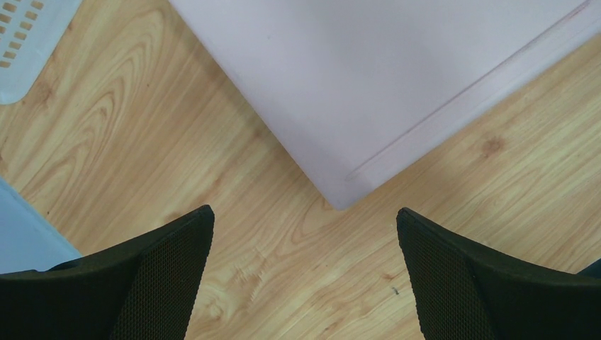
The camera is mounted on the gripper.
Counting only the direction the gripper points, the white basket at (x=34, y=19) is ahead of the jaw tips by 7 inches.
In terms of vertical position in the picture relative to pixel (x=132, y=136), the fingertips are further down.
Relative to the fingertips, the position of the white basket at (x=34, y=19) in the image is higher.
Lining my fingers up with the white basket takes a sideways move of 9 inches left.
